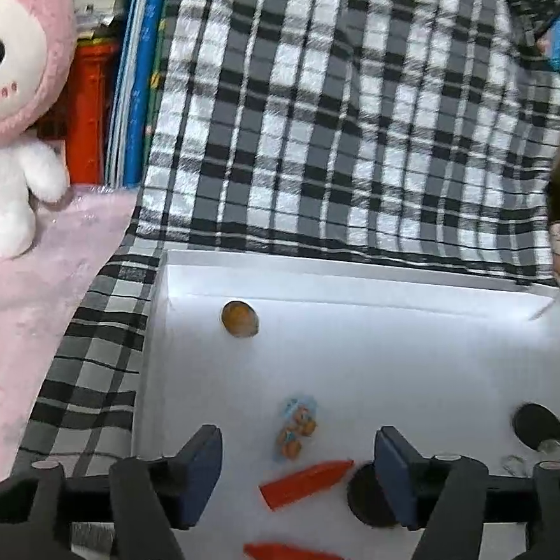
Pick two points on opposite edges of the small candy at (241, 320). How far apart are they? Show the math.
Actual size ≈ 2.5 cm
Edge pixels: (225, 305), (255, 334)
Size in pixels = √((255 - 225)² + (334 - 305)²) = 42 px
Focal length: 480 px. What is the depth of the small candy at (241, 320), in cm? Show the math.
Depth = focal length · actual size / size in pixels = 480 · 2.5 / 42 = 28.6 cm
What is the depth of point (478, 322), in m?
0.334
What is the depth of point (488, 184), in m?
0.424
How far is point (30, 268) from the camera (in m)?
0.295
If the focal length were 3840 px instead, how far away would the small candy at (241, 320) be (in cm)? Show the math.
Depth = focal length · actual size / size in pixels = 3840 · 2.5 / 42 = 228.6 cm
